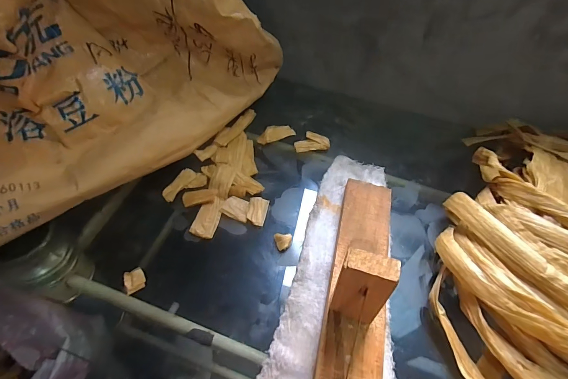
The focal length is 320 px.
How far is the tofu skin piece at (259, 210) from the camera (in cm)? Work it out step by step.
Opposite edges: (260, 197), (253, 224)
True span ~ 3.7 cm
Span in the image = sqrt((260 - 253)**2 + (224 - 197)**2) = 28 px
Depth = focal length * true span / span in the image = 320 * 3.7 / 28 = 42.3 cm
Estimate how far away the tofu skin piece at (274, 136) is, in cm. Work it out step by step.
Opposite edges: (256, 140), (294, 130)
True span ~ 6.2 cm
Span in the image = sqrt((294 - 256)**2 + (140 - 130)**2) = 39 px
Depth = focal length * true span / span in the image = 320 * 6.2 / 39 = 50.9 cm
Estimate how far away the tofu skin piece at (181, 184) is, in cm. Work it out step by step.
Opposite edges: (192, 170), (164, 199)
True span ~ 5.4 cm
Span in the image = sqrt((192 - 164)**2 + (199 - 170)**2) = 40 px
Depth = focal length * true span / span in the image = 320 * 5.4 / 40 = 43.2 cm
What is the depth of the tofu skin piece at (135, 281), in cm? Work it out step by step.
Opposite edges: (123, 284), (145, 276)
True span ~ 2.5 cm
Span in the image = sqrt((145 - 123)**2 + (284 - 276)**2) = 23 px
Depth = focal length * true span / span in the image = 320 * 2.5 / 23 = 34.8 cm
